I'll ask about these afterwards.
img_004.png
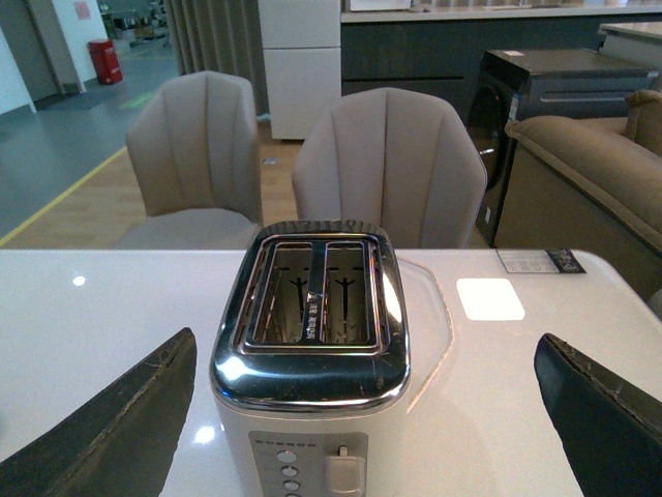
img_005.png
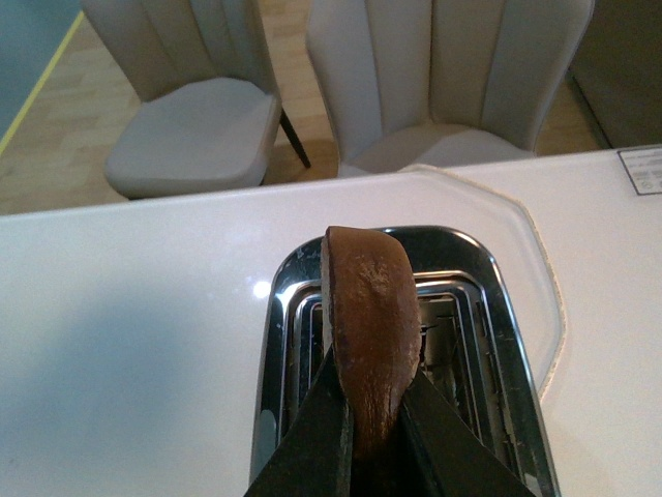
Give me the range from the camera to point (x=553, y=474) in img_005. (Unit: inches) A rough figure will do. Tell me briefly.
8 inches or so.

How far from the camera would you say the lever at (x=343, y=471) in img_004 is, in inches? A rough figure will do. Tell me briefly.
Looks like 12 inches.

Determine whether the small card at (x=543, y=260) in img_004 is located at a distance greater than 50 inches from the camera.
No.

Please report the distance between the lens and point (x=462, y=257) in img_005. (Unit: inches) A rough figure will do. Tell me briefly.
10 inches, roughly.

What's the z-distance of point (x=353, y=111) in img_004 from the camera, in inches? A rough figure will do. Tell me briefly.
Maybe 42 inches.

